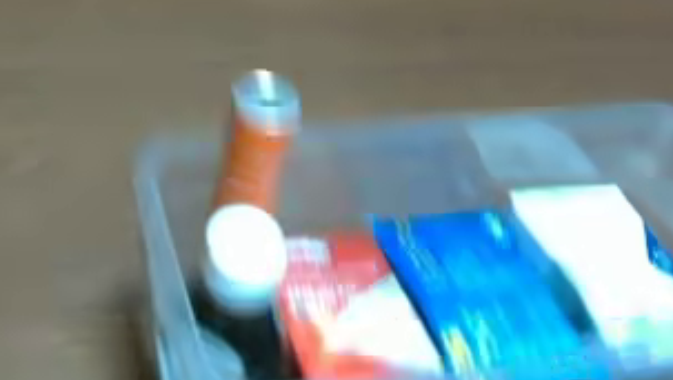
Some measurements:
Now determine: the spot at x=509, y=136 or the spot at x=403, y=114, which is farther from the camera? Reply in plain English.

Of the two, the spot at x=509, y=136 and the spot at x=403, y=114, the farther is the spot at x=403, y=114.

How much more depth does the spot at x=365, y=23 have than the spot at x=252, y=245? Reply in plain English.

Relative to the spot at x=252, y=245, the spot at x=365, y=23 is further back by 35.3 centimeters.

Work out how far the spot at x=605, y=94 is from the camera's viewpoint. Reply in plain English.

In camera coordinates, the spot at x=605, y=94 has a depth of 64.3 centimeters.

